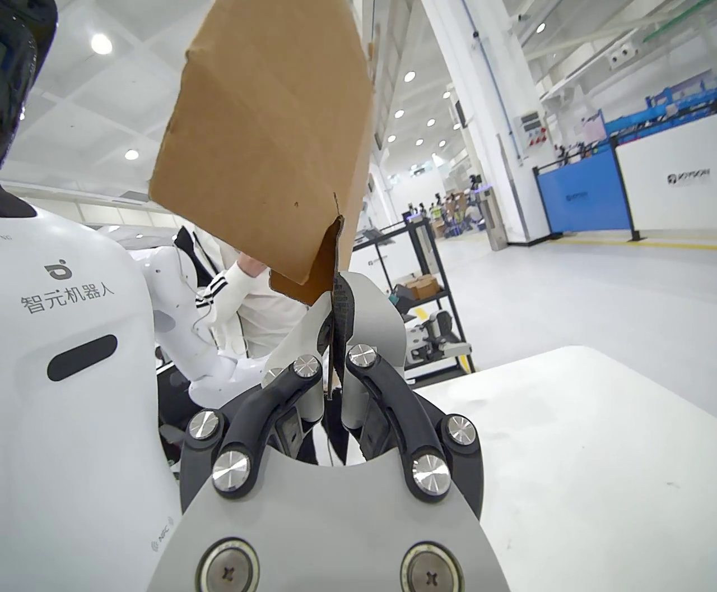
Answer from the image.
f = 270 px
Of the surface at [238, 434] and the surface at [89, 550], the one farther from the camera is the surface at [89, 550].
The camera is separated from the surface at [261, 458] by 64 mm.
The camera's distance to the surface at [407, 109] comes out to 4962 mm.
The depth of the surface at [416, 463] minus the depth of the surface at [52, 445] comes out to -159 mm.
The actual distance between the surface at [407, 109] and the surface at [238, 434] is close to 6208 mm.
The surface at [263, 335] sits 881 mm from the camera.
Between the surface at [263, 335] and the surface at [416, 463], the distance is 869 mm.
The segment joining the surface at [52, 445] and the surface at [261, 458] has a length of 284 mm.
